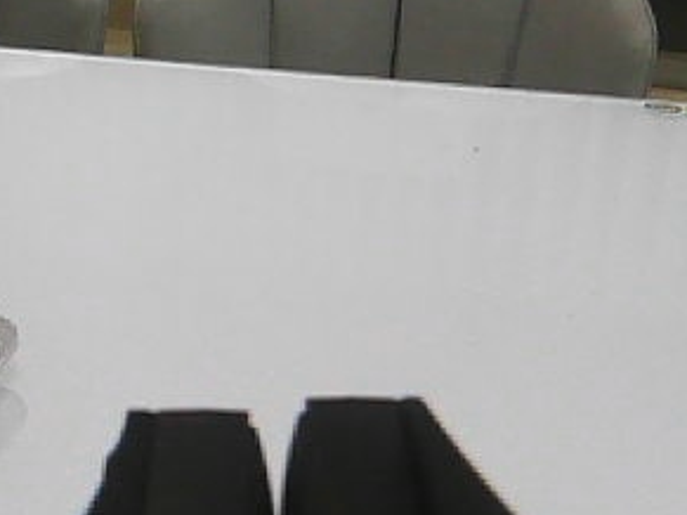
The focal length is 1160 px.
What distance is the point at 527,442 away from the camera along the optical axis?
1.546ft

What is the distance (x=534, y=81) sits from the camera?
1085 mm

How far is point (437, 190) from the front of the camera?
692 mm

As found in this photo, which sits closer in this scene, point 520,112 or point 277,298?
point 277,298

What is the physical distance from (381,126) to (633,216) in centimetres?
18.6

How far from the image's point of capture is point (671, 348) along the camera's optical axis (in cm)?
54.7

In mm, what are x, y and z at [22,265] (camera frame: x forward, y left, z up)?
(571, 160, -4)

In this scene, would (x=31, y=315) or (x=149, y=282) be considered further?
(x=149, y=282)

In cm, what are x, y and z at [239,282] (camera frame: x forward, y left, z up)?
(57.2, 5.1, -1.2)

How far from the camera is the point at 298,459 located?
0.359 ft

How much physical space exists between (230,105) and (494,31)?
39.7 cm

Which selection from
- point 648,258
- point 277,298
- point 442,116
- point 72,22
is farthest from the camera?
point 72,22

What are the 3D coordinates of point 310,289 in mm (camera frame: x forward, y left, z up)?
(570, 16, -15)

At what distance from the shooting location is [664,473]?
461mm

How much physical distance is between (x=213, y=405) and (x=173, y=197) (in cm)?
21.2

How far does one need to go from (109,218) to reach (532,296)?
0.23 meters

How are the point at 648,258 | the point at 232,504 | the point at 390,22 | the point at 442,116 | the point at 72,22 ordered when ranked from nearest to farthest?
the point at 232,504 < the point at 648,258 < the point at 442,116 < the point at 72,22 < the point at 390,22

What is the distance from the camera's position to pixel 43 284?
1.821 ft

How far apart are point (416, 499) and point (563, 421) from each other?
1.297ft

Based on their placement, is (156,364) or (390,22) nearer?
(156,364)

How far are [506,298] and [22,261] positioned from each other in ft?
0.79

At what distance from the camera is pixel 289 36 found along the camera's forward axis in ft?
3.76

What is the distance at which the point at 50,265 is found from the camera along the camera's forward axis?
57.3cm
